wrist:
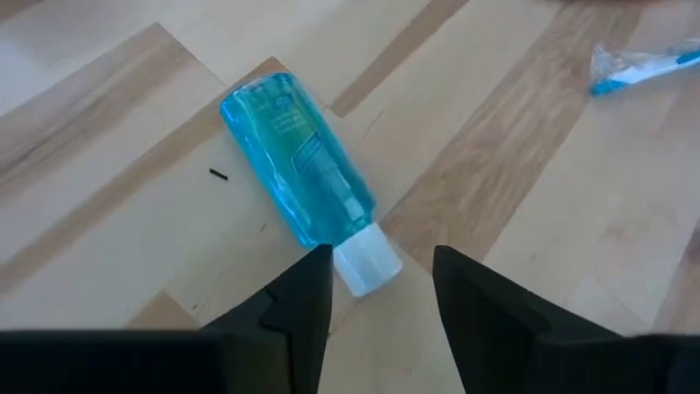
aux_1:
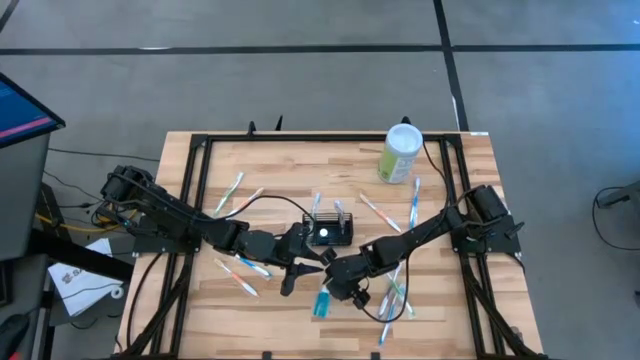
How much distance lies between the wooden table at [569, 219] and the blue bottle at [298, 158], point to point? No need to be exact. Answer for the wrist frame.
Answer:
5 inches
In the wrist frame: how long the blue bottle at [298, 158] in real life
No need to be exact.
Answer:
4 inches
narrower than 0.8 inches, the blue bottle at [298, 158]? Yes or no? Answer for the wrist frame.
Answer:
No
